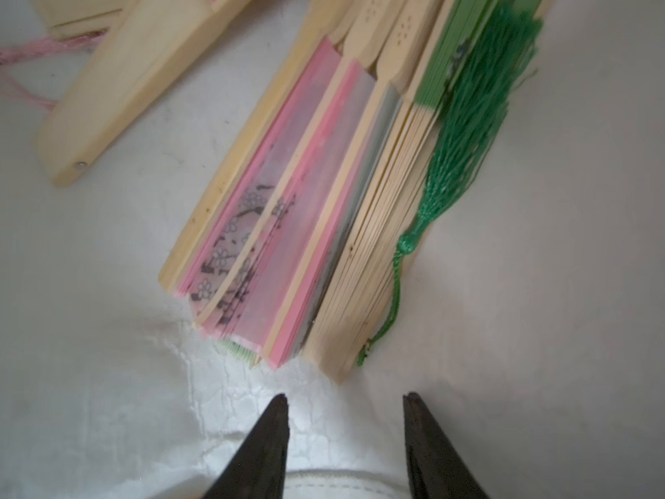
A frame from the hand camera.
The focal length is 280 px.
Which one's further back, point column 306, row 414 or point column 496, row 82? Answer: point column 306, row 414
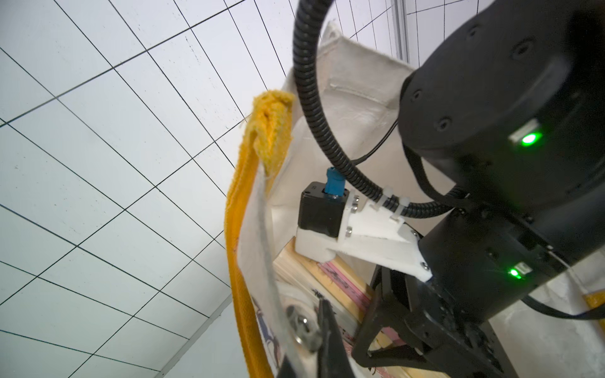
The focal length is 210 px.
Which one's further back, point column 450, row 355 or point column 193, row 39? Answer: point column 193, row 39
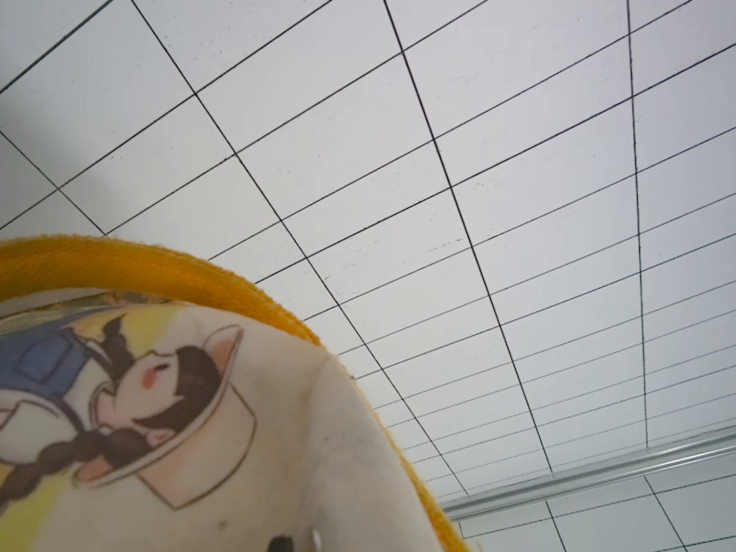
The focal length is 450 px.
Which one's further back, point column 184, row 170 or point column 365, row 327? Answer: point column 365, row 327
